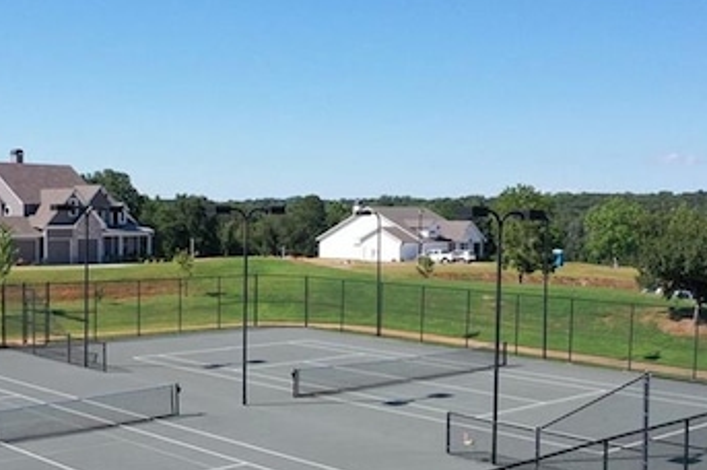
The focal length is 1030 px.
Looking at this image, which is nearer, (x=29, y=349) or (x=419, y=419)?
(x=419, y=419)

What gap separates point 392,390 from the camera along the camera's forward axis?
3605 centimetres

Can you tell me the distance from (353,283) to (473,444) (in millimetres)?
39649

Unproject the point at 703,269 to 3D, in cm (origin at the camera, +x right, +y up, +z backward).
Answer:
(1630, -163, -4980)

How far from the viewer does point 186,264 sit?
6582cm

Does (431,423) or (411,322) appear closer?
(431,423)

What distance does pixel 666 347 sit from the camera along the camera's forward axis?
48.9 m

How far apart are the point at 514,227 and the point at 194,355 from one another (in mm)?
39331

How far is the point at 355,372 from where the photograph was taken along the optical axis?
3931 centimetres

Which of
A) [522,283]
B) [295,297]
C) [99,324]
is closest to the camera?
[99,324]

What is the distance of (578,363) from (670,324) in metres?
8.17

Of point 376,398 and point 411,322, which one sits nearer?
point 376,398

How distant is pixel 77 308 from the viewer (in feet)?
185

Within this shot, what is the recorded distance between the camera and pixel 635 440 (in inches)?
1052

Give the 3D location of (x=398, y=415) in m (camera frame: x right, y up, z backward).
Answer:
(1.36, -5.48, -31.37)

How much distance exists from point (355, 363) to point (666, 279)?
18990 millimetres

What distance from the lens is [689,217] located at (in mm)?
54028

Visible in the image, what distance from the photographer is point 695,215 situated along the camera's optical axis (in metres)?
55.0

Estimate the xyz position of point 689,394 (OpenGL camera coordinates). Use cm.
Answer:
(1197, -574, -3790)

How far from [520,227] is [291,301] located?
71.5 ft

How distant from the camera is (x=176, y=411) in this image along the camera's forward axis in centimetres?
3014

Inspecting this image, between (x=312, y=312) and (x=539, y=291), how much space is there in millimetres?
15924

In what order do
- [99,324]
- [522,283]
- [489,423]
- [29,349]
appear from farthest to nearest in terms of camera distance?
[522,283] → [99,324] → [29,349] → [489,423]
